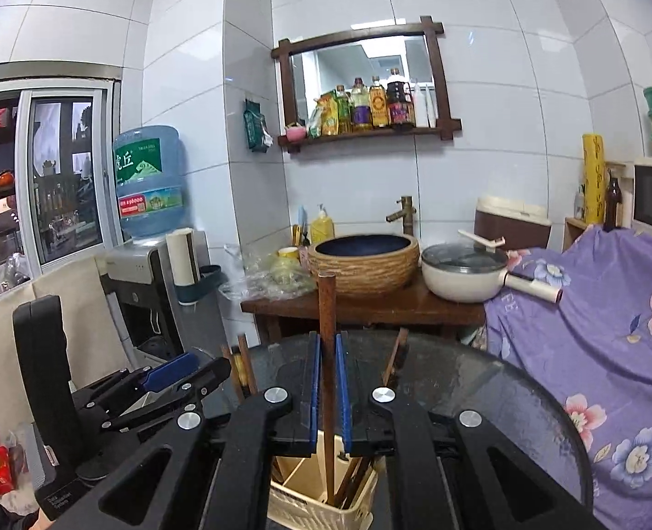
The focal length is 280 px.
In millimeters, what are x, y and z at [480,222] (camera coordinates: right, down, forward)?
(546, -151, 888)

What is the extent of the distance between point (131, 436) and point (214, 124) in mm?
1000

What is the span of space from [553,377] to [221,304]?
1.153 meters

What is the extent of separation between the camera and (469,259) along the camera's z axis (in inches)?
29.55

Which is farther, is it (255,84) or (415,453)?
(255,84)

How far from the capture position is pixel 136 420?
116 mm

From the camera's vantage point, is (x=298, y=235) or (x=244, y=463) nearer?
(x=244, y=463)

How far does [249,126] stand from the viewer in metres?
0.934

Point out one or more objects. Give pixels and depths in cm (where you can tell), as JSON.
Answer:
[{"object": "purple flowered cloth", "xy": [626, 328]}, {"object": "brown wooden side table", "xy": [373, 305], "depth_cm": 83.5}, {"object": "single brown wooden stick utensil", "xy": [327, 310], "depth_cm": 12.0}, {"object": "glass lid", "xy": [461, 258]}, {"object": "basket", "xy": [327, 507], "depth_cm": 15.4}]

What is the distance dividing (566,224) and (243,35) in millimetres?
1585

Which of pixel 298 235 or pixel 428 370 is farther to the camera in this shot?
pixel 298 235

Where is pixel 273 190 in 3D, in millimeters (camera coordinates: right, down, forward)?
(-225, -318, 1178)

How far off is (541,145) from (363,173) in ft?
2.646

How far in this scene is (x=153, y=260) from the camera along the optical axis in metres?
0.764

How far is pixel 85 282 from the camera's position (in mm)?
780

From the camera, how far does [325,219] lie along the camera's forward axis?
120.6 centimetres

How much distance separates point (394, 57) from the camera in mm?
952

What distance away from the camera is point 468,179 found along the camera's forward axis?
3.328 ft
